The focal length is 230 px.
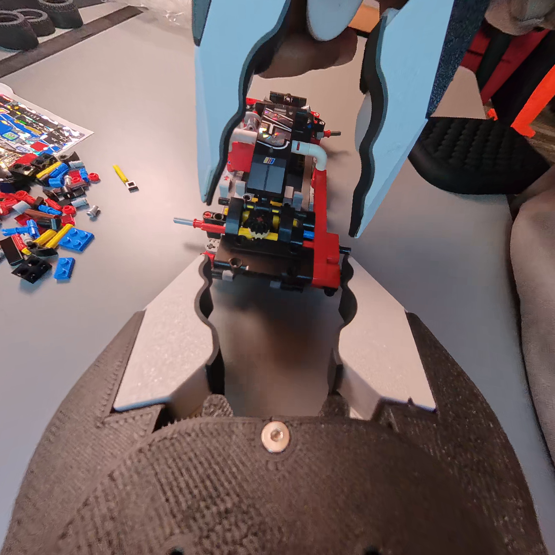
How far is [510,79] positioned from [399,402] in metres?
1.250

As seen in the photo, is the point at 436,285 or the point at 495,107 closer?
the point at 436,285

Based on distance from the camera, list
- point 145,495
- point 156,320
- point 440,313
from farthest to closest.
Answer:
1. point 440,313
2. point 156,320
3. point 145,495

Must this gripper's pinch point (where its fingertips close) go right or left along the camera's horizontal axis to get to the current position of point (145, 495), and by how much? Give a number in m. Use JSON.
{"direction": "left", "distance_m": 0.024}

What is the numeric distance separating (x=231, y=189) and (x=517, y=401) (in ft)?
0.857

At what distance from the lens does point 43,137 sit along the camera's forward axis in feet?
0.729

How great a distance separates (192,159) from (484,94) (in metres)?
1.103

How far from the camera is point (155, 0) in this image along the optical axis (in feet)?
1.096

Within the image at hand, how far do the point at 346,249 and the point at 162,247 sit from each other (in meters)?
0.140

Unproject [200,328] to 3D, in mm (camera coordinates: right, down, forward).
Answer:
(-27, 18, 82)

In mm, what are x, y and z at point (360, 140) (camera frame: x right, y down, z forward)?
(51, -85, 145)

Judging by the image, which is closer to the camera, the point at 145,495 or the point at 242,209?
the point at 145,495

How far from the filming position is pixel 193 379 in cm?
6.6

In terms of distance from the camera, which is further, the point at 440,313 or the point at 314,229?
the point at 440,313

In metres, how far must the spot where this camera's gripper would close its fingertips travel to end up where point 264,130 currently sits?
0.087

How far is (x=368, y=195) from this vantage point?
12.3 cm

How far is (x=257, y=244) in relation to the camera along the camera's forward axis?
141mm

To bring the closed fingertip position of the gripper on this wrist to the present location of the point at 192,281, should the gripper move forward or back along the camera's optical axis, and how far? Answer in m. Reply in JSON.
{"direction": "back", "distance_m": 0.047}

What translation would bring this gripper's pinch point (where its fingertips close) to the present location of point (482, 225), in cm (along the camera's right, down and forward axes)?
(21.6, -4.1, 9.2)

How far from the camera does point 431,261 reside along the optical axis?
213mm

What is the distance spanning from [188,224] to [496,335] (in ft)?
0.845

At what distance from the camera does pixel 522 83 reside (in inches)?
29.52

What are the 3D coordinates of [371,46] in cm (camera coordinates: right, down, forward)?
(4.0, -9.9, 10.0)

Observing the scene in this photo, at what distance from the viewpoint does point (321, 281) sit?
0.135 metres

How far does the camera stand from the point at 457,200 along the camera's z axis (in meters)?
0.259

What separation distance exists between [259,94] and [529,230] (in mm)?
340

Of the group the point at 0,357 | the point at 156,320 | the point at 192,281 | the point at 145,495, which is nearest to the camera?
the point at 145,495
